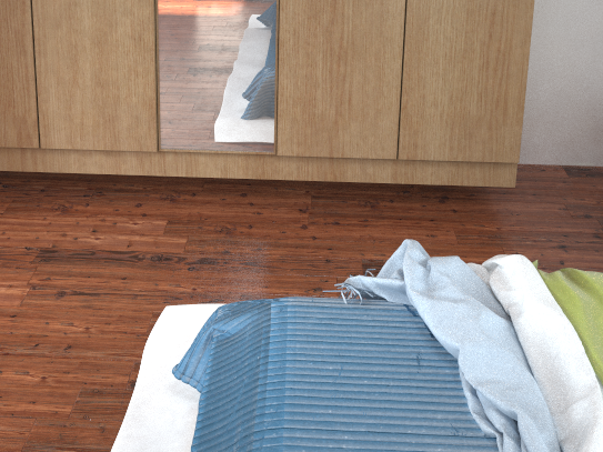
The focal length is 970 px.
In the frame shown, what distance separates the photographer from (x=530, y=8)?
130 inches

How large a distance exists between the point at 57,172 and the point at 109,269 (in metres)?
0.91

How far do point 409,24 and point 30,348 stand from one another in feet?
5.40

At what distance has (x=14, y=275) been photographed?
313cm

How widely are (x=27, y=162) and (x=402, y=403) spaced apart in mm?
2079

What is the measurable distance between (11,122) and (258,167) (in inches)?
36.4

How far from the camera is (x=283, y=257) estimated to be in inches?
130

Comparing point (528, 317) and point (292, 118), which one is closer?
point (528, 317)

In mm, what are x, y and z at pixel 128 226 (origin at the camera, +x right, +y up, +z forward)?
(-624, 1, 3498)

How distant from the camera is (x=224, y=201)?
372 centimetres

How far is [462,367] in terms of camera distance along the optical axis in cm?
209

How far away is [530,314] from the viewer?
2216mm

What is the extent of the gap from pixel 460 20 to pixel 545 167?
1.06m

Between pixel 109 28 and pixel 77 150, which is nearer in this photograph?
pixel 109 28

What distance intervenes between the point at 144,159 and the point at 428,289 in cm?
158

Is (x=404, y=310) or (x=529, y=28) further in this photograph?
(x=529, y=28)

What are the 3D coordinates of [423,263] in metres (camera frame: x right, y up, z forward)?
(0.30, -0.09, 2.44)

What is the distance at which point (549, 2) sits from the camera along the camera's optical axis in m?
3.89

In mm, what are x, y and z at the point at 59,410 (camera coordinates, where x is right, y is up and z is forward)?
(-611, -460, 2497)

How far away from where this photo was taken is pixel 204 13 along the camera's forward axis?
334 centimetres

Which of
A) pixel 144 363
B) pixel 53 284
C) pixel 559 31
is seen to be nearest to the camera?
pixel 144 363

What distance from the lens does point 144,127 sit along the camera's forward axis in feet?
11.5

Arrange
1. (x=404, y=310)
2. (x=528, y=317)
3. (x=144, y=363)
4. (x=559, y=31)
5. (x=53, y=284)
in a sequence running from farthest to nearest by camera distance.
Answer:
1. (x=559, y=31)
2. (x=53, y=284)
3. (x=144, y=363)
4. (x=404, y=310)
5. (x=528, y=317)
